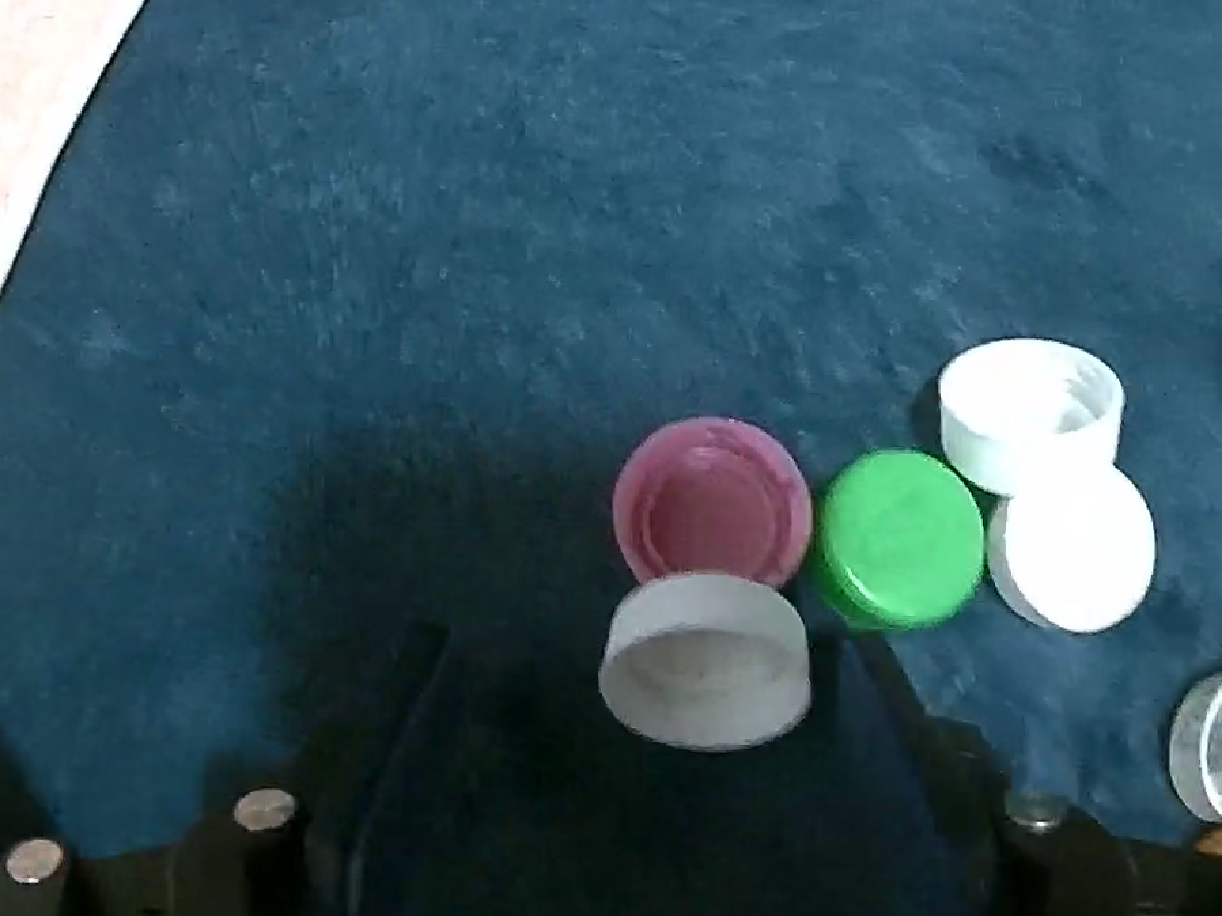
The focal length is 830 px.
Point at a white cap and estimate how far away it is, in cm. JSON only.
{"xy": [704, 662], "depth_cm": 11.7}
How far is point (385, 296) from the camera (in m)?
0.147
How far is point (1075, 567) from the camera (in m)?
0.125
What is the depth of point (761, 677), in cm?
11.8
